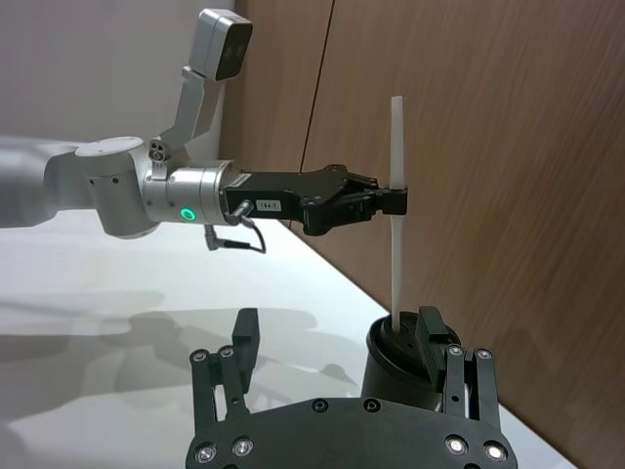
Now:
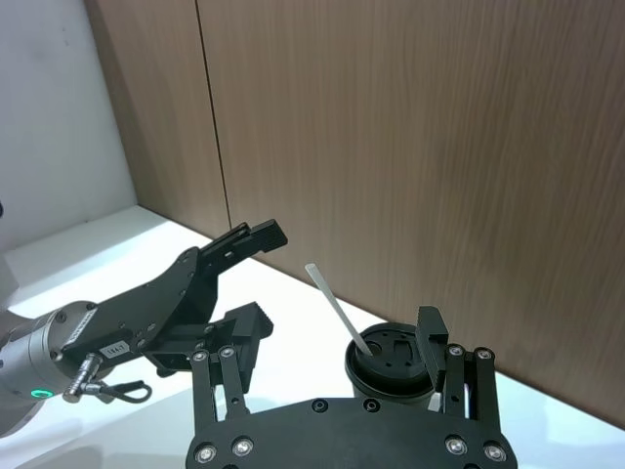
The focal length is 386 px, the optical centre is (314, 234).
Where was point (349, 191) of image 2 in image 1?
[419, 194]
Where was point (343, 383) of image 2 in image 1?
[356, 369]
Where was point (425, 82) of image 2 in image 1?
[529, 100]
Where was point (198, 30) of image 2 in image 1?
[327, 19]
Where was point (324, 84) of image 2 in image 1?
[429, 86]
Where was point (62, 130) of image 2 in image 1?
[178, 81]
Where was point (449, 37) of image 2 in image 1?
[568, 61]
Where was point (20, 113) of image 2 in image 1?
[152, 57]
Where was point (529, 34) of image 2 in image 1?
out of view
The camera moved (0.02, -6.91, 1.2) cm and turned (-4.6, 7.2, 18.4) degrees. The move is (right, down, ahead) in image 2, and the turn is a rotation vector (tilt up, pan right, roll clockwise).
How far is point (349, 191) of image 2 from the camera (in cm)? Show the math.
In image 1: (419, 194)
Lens distortion: small
Without the rotation = (419, 194) rotated by (4.6, -7.2, -18.4) degrees = (348, 141)
Disparity in y = 141 - 191 = -50 px
Pixels from centre = 141 - 234 = -93 px
Depth = (focal length * move down - pixels from centre * move ahead) / disparity = (386 * (-6.91) - (-93) * 1.2) / (-50) = (-2667.26 - (-111.6)) / (-50) = -2555.66 / (-50) = 51.1 cm
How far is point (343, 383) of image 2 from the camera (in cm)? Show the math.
In image 1: (356, 369)
Lens distortion: small
Without the rotation = (356, 369) rotated by (4.6, -7.2, -18.4) degrees = (342, 322)
Disparity in y = 322 - 383 = -61 px
Pixels from centre = 322 - 234 = 88 px
Depth = (focal length * move down - pixels from centre * move ahead) / disparity = (386 * (-6.91) - 88 * 1.2) / (-61) = (-2667.26 - 105.6) / (-61) = -2772.86 / (-61) = 45.5 cm
